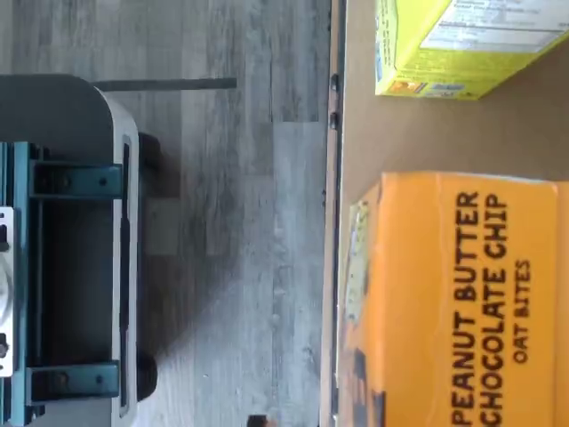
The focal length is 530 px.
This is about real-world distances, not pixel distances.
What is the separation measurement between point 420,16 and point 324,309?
0.800 meters

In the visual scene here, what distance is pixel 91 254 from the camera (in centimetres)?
66.7

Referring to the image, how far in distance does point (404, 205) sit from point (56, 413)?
0.675 metres

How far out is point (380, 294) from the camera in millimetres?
112

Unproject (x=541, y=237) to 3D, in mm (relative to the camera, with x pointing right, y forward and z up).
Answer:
(49, 106, -3)

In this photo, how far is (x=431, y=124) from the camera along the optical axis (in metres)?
0.255

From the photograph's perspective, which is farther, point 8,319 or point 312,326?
point 312,326

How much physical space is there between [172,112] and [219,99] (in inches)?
3.59

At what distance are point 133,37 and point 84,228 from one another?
0.489 m

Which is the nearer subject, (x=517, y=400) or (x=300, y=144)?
(x=517, y=400)

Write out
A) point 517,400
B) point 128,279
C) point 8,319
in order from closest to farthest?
point 517,400
point 8,319
point 128,279

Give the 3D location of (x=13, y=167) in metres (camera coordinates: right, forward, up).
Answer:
(-0.317, 0.614, 0.063)

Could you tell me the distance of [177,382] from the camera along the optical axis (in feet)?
3.225

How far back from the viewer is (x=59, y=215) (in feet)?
2.189

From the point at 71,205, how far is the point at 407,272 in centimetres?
63.1

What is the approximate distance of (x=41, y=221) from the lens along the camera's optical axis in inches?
24.78

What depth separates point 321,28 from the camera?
98.5 cm

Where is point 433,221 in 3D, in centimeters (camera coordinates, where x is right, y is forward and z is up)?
(2.9, 10.9, 0.0)

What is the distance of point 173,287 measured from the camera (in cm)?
98.8

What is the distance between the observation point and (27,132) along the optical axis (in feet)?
2.187

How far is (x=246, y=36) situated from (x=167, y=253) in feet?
1.391

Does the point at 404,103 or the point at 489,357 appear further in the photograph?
the point at 404,103

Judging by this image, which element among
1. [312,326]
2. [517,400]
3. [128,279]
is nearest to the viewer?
[517,400]
